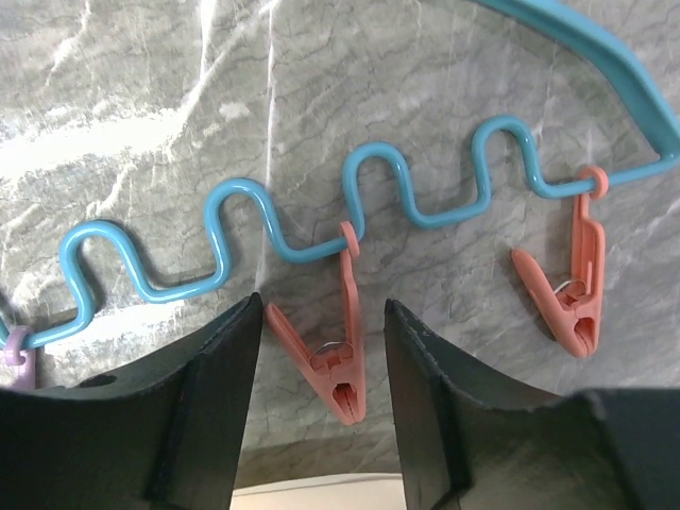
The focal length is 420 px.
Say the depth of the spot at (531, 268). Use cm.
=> About 16.2 centimetres.
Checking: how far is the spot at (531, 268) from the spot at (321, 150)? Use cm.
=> About 9.3 centimetres.
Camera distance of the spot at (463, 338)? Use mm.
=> About 174 millimetres.
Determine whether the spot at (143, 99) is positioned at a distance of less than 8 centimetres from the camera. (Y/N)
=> N.
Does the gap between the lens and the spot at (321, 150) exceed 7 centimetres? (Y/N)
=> Y.
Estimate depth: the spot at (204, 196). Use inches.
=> About 5.5 inches.
